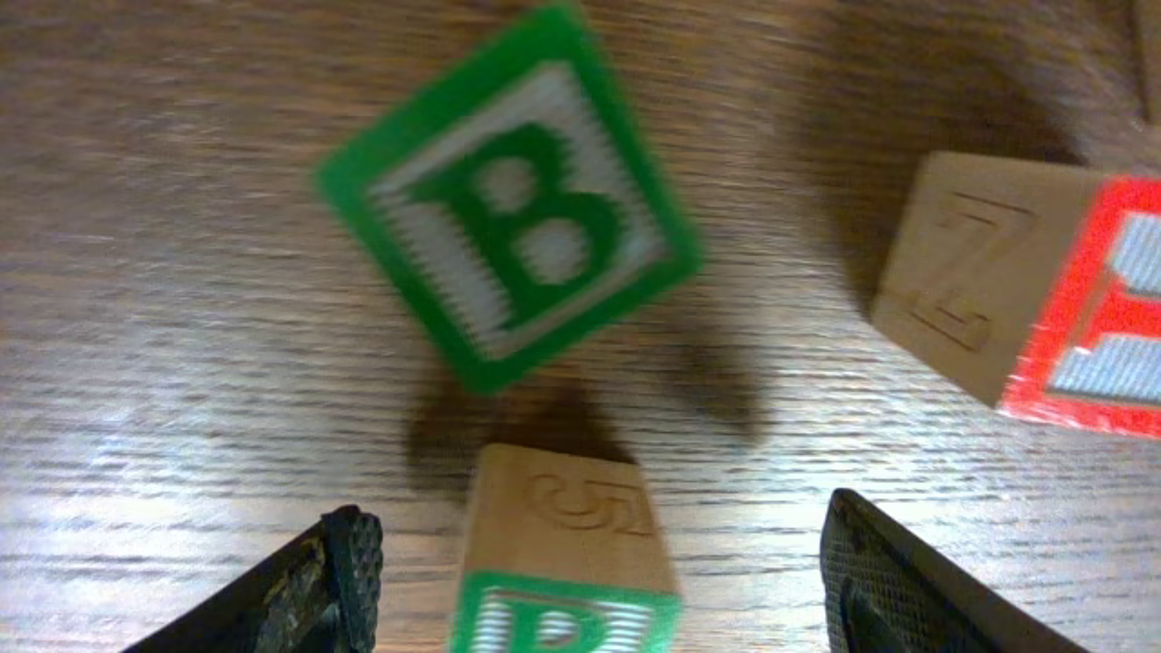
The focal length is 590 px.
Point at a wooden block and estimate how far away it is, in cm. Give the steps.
Location: (570, 583)
Edges: (467, 546), (672, 573)
Size in the image = sqrt((672 - 467)^2 + (573 - 546)^2) = 207 px
Real size: about 2.9 cm
Depth = focal length * real size / size in the image = 590 * 2.9 / 207 = 8.3 cm
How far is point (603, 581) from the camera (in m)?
0.08
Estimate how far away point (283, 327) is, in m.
0.09
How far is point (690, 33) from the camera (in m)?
0.08
